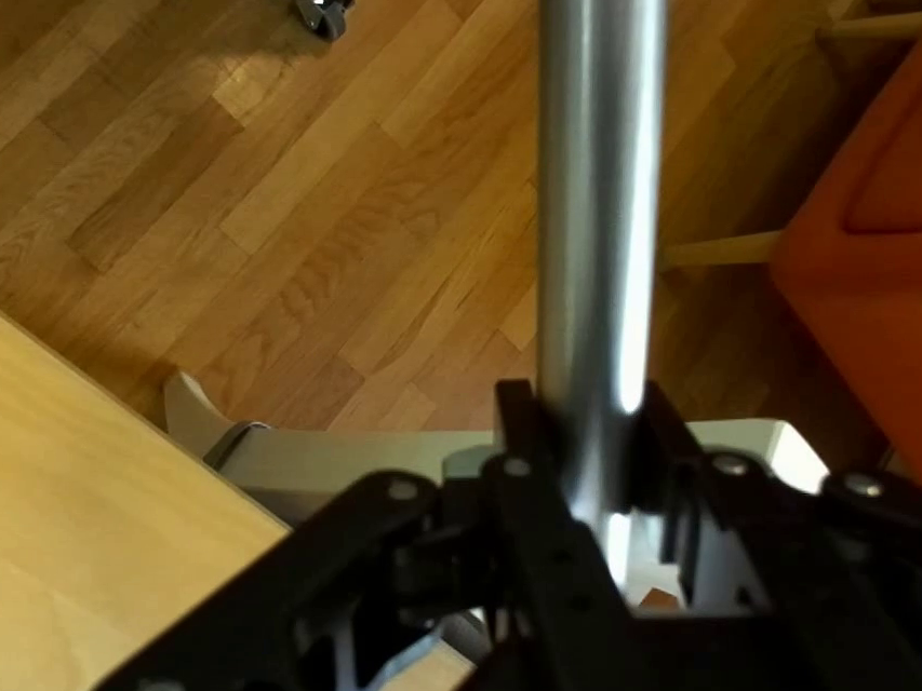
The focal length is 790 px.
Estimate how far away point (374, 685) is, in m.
0.11
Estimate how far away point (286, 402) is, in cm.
102.9
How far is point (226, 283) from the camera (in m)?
0.99
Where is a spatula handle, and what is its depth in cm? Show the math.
Pixel: (602, 215)
Edges: (539, 237), (656, 238)
Size in the image = √((656 − 539)² + (238 − 237)²) = 117 px
Real size ≈ 2.1 cm
Depth = focal length × real size / size in the image = 790 × 2.1 / 117 = 14.2 cm
